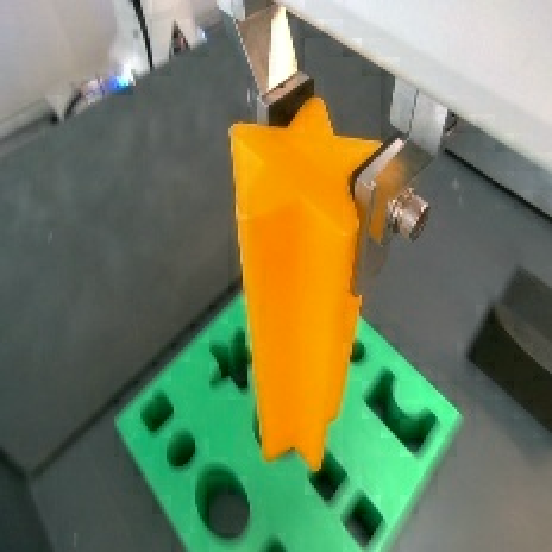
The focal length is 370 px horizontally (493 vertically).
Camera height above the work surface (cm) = 37.2
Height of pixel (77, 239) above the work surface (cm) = 10.6
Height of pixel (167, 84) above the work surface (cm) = 15.5
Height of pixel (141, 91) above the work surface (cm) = 16.0
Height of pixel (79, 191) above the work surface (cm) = 12.9
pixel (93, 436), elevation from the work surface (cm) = 0.0
